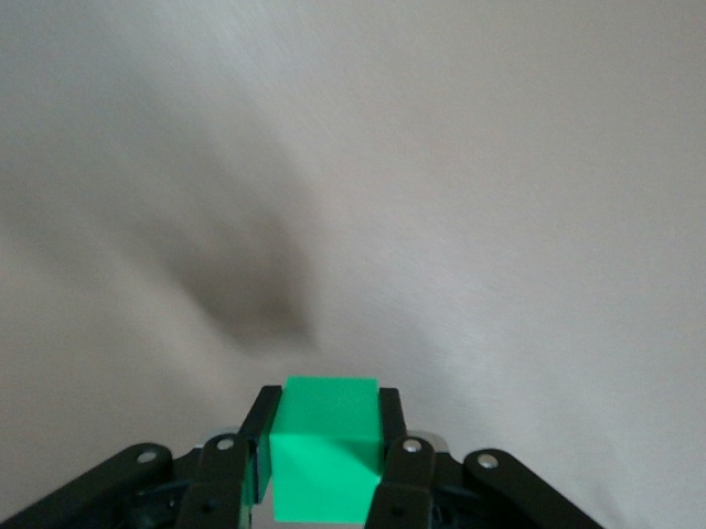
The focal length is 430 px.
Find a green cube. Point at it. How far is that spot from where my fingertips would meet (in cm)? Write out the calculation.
Where the fingertips would meet: at (329, 430), depth ≈ 16.4 cm
Green cube: at (327, 429), depth ≈ 12.4 cm
Ahead = object depth - fingertip depth = 12.4 - 16.4 = -4.0 cm
Right of the fingertips ≈ 0.2 cm
Down from the fingertips ≈ -1.6 cm
Distance = √(ahead² + right² + down²) = √((-4.0)² + 0.2² + (-1.6)²) = 4.3 cm
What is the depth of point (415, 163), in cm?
19.2
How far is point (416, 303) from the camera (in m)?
0.21
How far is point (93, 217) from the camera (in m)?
0.18
